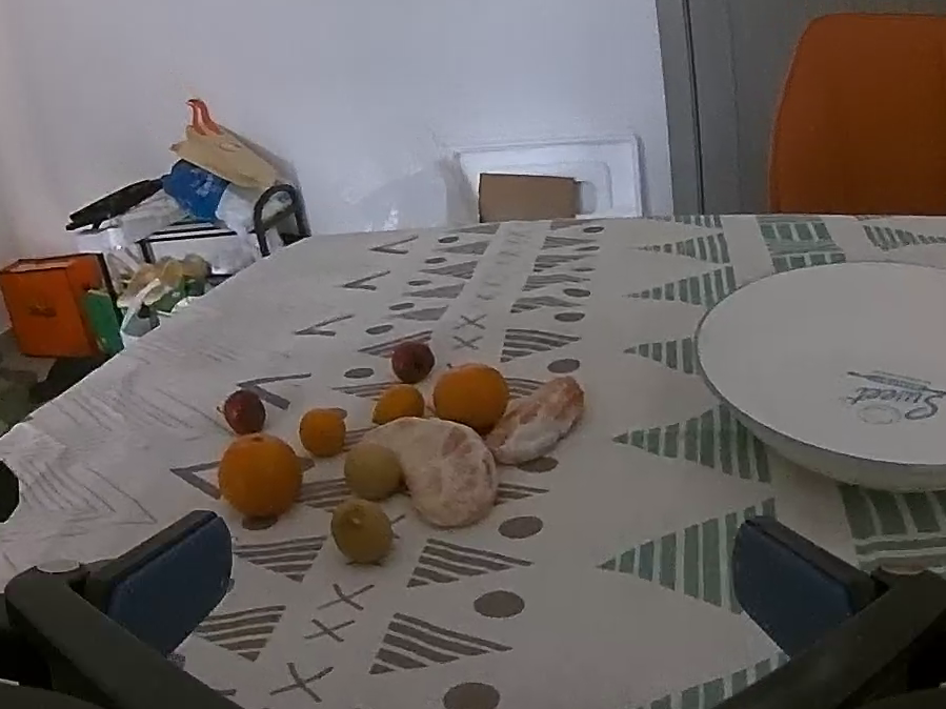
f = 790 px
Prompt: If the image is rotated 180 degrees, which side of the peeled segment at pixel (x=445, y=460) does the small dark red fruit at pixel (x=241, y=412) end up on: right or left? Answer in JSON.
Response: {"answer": "right"}

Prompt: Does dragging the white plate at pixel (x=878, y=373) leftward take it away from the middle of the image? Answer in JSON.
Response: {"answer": "no"}

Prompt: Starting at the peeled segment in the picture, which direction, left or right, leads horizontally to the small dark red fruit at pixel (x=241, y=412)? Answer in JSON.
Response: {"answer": "left"}

